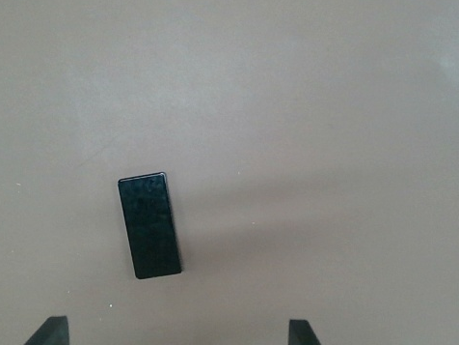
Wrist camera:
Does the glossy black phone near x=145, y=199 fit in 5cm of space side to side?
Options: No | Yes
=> No
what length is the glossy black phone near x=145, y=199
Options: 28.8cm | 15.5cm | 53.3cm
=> 15.5cm
